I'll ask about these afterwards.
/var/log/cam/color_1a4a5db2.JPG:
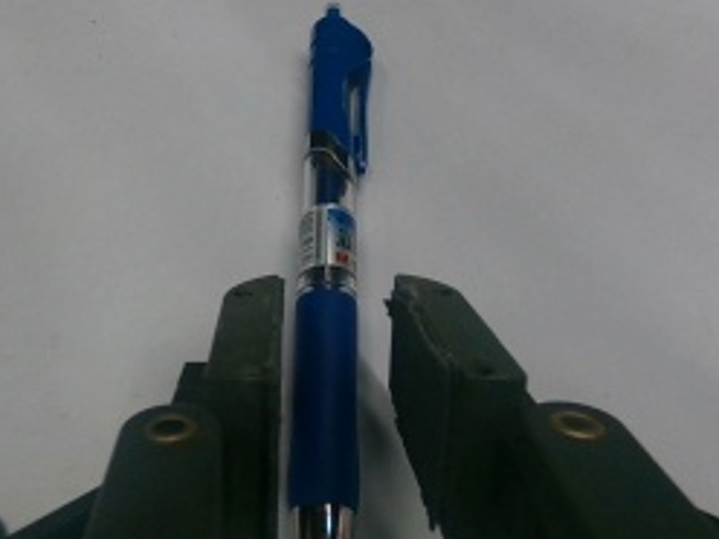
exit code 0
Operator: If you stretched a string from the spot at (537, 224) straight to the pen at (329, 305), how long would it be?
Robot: 5.8 centimetres.
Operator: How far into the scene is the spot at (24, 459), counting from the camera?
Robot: 10.5 centimetres.
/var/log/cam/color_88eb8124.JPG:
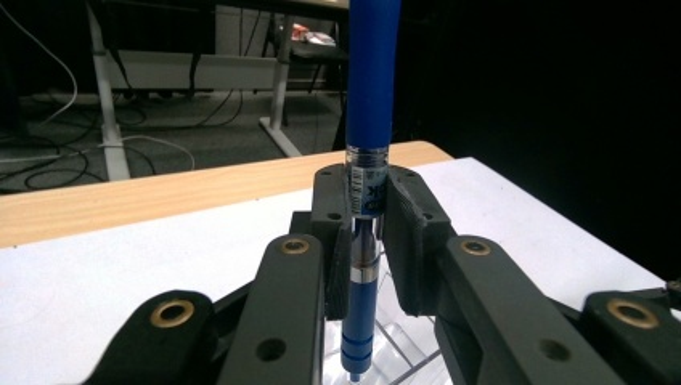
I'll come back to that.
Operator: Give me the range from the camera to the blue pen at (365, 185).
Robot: 9.6 centimetres.
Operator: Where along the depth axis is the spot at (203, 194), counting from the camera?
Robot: 39.8 centimetres.
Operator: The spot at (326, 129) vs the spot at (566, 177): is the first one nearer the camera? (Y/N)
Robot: N.
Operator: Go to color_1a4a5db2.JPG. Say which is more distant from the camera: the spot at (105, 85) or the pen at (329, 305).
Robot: The spot at (105, 85).
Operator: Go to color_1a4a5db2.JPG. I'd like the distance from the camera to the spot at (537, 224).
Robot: 13.6 centimetres.
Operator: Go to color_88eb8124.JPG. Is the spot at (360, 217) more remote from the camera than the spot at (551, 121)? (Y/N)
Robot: N.
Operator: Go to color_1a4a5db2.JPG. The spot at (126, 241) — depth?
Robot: 13.3 centimetres.
